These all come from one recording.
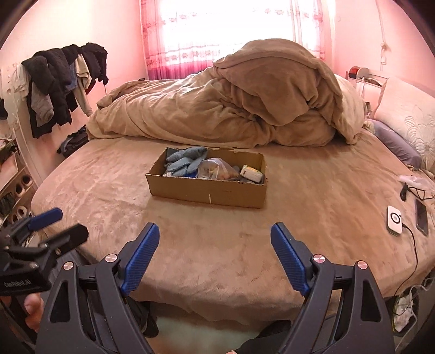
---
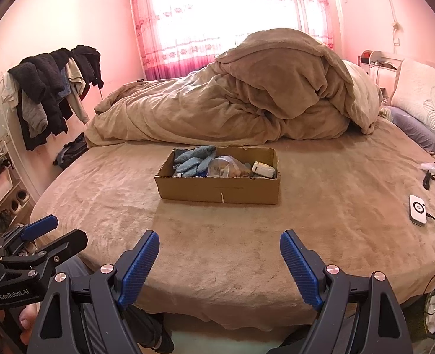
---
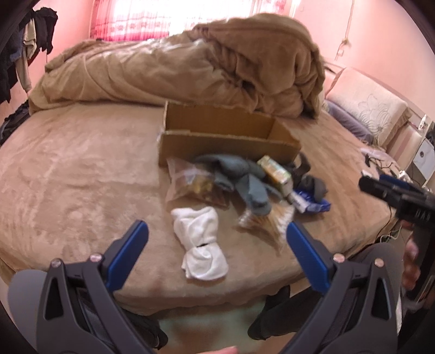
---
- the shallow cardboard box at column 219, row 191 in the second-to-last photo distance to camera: 35.2 cm
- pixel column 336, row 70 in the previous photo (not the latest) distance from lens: 37.6 cm
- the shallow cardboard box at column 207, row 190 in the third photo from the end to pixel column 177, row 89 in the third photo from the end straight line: 59.7 cm
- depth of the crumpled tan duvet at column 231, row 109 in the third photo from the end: 52.9 cm
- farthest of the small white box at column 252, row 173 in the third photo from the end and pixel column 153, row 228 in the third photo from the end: The small white box at column 252, row 173 in the third photo from the end
